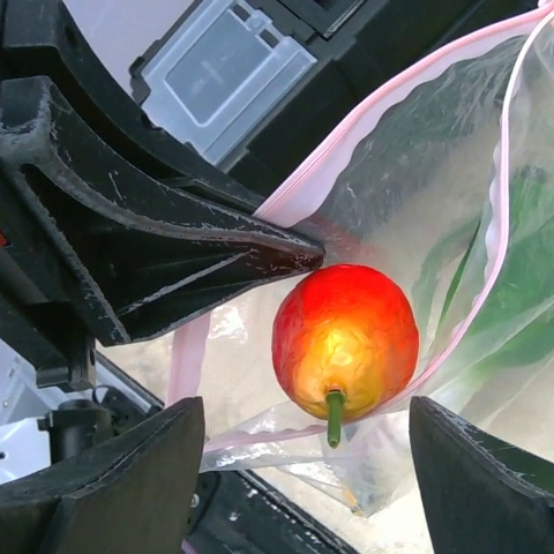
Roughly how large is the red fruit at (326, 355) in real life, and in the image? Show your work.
Physical span ≈ 5.5 cm
Opposite edges: (285, 391), (401, 292)
Apparent span = √((401 − 285)² + (391 − 292)²) = 153 px
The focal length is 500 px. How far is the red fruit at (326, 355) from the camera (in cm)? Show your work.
Depth = focal length × physical span / apparent span = 500 × 5.5 / 153 = 18.0 cm
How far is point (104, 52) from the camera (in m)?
0.651
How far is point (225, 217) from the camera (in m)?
0.160
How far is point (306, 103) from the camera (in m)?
0.342
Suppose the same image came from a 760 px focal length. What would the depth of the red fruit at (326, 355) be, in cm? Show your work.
Depth = focal length × physical span / apparent span = 760 × 5.5 / 153 = 27.3 cm
